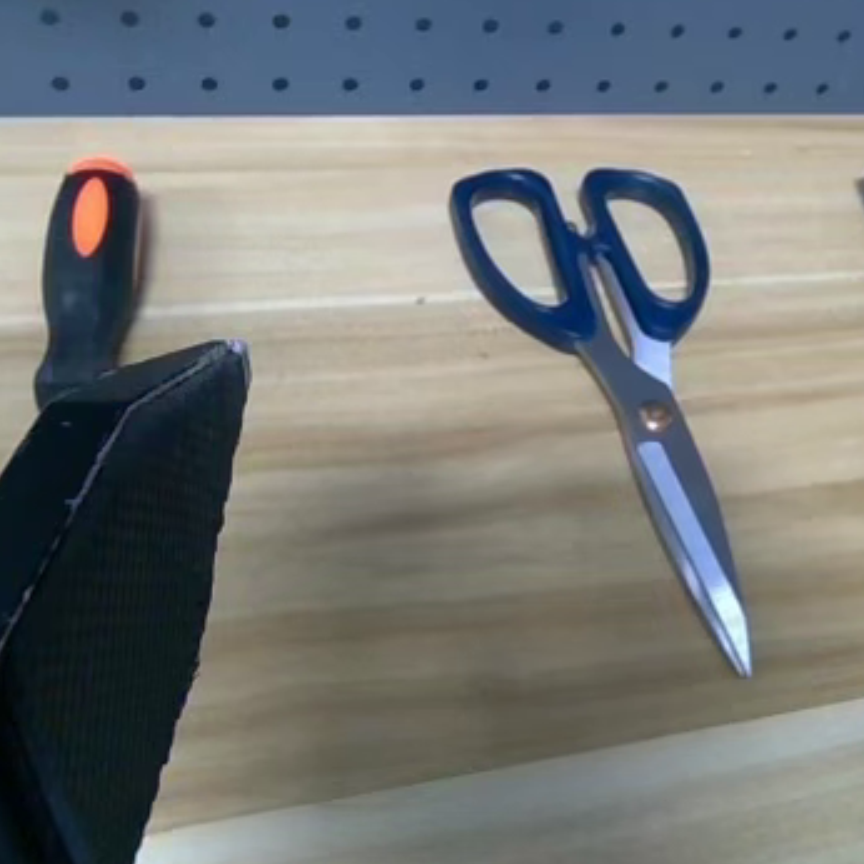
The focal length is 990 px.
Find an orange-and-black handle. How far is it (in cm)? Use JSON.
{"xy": [96, 225], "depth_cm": 26.6}
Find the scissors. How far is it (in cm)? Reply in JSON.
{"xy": [573, 325], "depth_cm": 28.7}
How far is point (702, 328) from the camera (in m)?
0.306
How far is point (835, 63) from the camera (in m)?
0.396
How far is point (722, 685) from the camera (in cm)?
22.1
